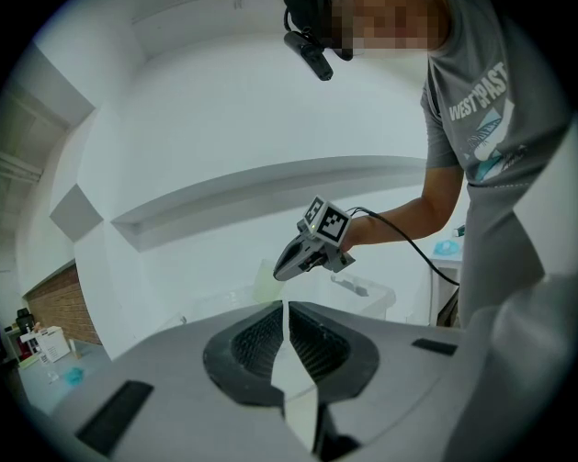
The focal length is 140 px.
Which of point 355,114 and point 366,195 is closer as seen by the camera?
point 355,114

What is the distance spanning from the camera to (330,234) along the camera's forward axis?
0.244 meters

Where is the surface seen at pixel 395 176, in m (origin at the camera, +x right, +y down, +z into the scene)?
(0.679, -0.345, 0.725)

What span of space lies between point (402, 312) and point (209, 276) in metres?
1.192

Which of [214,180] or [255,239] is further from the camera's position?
[255,239]

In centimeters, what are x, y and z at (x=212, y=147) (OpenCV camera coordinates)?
(-28.4, -31.3, 43.3)

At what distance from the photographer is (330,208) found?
0.775 ft

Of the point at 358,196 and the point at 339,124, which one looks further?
the point at 358,196

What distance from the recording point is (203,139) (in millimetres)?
429

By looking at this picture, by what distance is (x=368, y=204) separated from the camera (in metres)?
0.687

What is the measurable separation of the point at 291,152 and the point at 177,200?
19.89 inches

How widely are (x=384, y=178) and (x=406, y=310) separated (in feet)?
2.979

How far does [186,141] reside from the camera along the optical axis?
16.43 inches

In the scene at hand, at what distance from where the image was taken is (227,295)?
0.567 meters

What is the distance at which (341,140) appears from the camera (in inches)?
19.36

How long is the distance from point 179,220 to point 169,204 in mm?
92

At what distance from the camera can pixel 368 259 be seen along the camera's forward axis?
66.3cm
